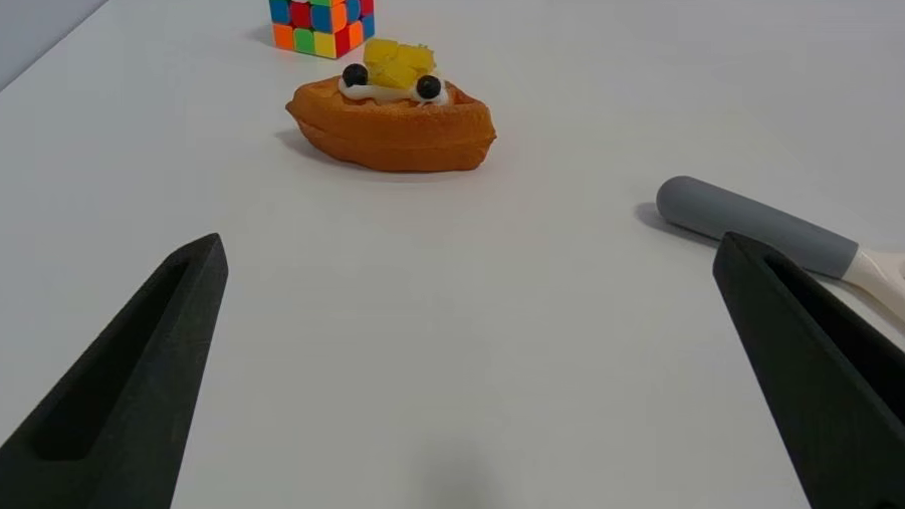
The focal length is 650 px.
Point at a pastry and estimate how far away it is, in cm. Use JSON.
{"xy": [383, 116], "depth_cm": 32.7}
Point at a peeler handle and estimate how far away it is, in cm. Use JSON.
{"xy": [699, 207], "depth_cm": 29.6}
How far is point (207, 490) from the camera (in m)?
0.208
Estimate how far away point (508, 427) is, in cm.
22.7
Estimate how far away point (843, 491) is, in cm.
8.5
